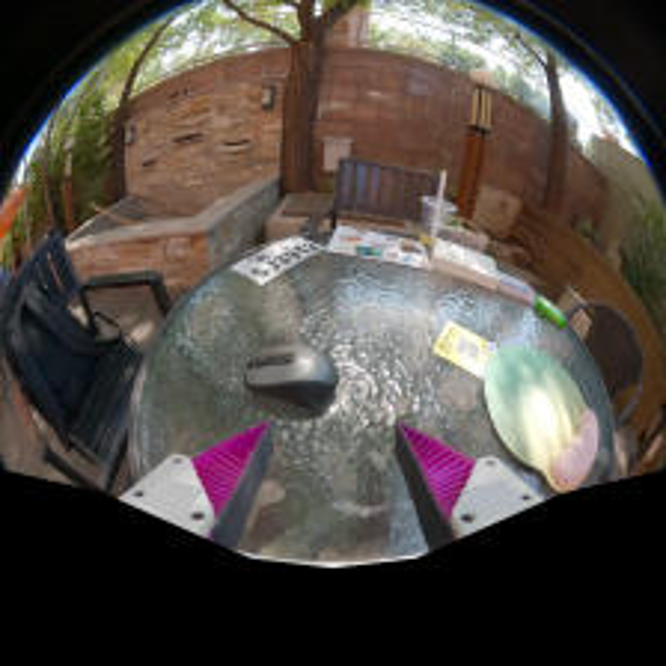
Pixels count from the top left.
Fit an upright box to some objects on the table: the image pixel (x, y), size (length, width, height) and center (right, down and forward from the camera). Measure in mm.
- gray computer mouse: [301, 376], [87, 44, 36], [-40, 43, 245] mm

